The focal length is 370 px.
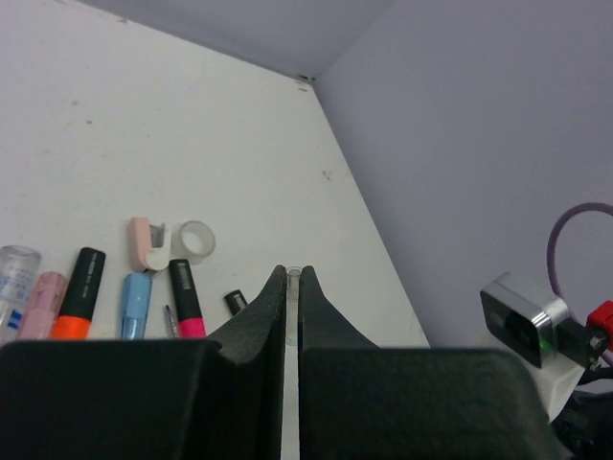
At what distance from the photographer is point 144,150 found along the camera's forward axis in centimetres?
47.7

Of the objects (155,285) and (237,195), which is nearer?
(155,285)

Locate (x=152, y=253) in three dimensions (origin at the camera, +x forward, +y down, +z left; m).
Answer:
(0.395, 0.022, 0.170)

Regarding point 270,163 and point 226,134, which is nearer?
point 226,134

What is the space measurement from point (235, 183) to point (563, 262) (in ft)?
1.855

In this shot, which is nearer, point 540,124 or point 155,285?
point 155,285

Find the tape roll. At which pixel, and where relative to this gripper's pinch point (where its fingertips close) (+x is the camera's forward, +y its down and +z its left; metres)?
(195,240), offset (0.321, -0.015, 0.139)

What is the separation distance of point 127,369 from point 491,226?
758 mm

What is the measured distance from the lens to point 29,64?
0.421 meters

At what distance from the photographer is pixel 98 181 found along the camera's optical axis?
1.366 feet

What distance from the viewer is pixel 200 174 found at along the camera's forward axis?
1.728 feet

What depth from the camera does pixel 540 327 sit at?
0.641 ft

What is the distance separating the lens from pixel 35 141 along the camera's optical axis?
1.274 feet

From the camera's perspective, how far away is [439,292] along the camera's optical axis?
0.771m

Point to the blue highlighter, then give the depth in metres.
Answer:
(134, 305), 0.371 metres

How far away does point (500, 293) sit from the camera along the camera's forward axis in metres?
0.212

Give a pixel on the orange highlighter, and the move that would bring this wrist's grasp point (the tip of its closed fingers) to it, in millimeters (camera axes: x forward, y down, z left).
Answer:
(75, 297), offset (188, 34, 208)

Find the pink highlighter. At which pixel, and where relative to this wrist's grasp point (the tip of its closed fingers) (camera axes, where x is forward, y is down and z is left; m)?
[185, 297], offset (0.263, 0.047, 0.132)

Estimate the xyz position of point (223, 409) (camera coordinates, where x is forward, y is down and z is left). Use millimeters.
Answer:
(45, 21, 11)

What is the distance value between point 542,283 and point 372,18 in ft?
2.131

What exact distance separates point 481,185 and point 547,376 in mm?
566
